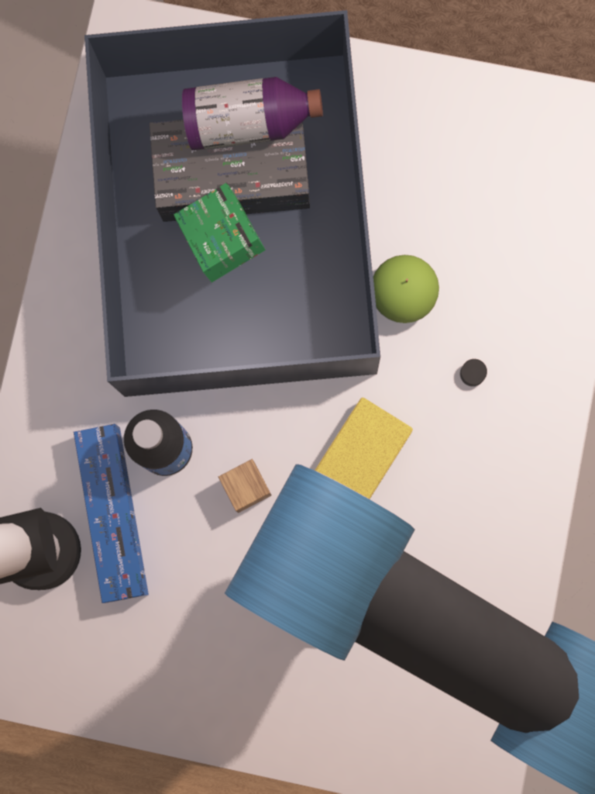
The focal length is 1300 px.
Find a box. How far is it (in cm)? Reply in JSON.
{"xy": [111, 513], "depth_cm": 148.3}
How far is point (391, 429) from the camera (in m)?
1.49
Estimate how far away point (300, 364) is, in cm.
141.7
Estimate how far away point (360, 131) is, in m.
1.58
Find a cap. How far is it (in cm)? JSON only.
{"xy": [473, 372], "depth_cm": 151.2}
